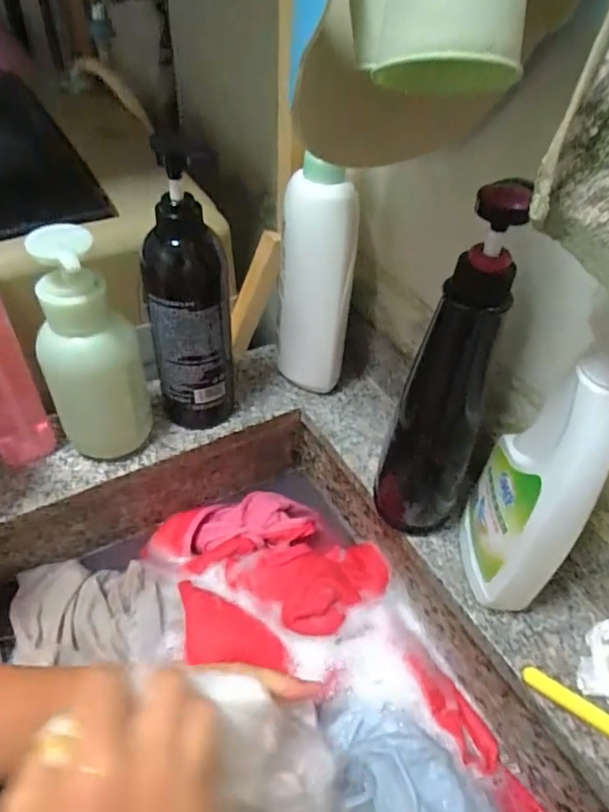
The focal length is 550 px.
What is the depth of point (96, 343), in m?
0.405
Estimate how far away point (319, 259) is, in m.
0.484
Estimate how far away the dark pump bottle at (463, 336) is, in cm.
38.2
